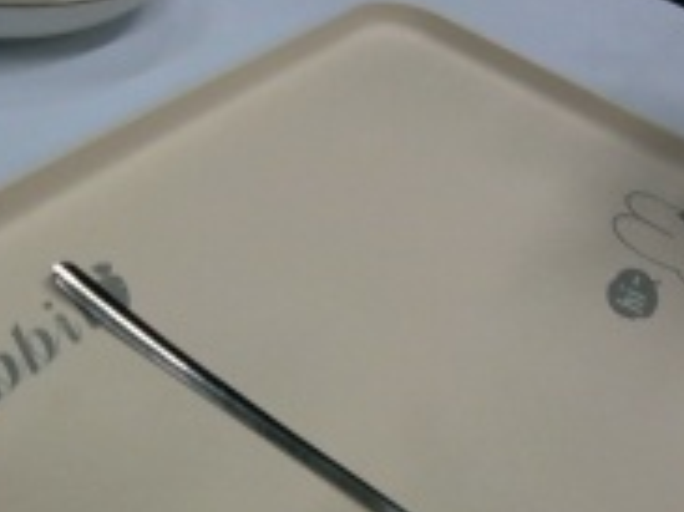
**Question:** distance from camera to the spot at pixel (x=132, y=450)? A rough figure will do.
**Answer:** The range from the camera to the spot at pixel (x=132, y=450) is 8 inches.

**Question:** What distance is the spot at pixel (x=409, y=409) from the camera at? A rough figure will do.
**Answer:** The image puts the spot at pixel (x=409, y=409) at a depth of 10 inches.

**Question:** How much distance separates the camera from the spot at pixel (x=76, y=330)? A rough figure will do.
**Answer:** Looking through the camera, the spot at pixel (x=76, y=330) is about 9 inches away.

**Question:** Give me the range from the camera to the spot at pixel (x=450, y=69). A rough figure will do.
**Answer:** Looking through the camera, the spot at pixel (x=450, y=69) is about 16 inches away.

**Question:** Next, the distance between the spot at pixel (x=95, y=158) and the spot at pixel (x=76, y=330). A rough figure will do.
**Answer:** The distance separating the spot at pixel (x=95, y=158) and the spot at pixel (x=76, y=330) is roughly 3 inches.

**Question:** What depth does the camera see the spot at pixel (x=603, y=222) at? A rough figure will do.
**Answer:** From the look of it, the spot at pixel (x=603, y=222) is 14 inches from the camera.

**Question:** How far is the spot at pixel (x=592, y=416) from where the picture was taken? A rough figure will do.
**Answer:** The spot at pixel (x=592, y=416) lies at roughly 10 inches from the camera.

